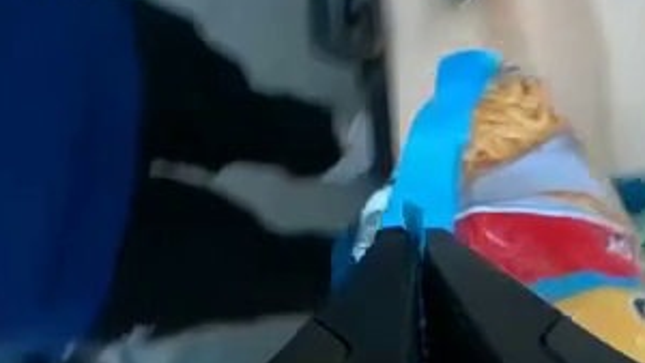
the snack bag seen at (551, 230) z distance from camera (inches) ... 4.7
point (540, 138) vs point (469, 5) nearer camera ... point (540, 138)
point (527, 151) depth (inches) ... 5.3
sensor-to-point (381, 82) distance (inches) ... 18.3
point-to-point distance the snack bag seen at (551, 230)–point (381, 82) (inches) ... 13.9
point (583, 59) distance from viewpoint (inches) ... 14.9
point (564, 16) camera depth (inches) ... 15.2
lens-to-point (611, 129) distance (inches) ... 14.3
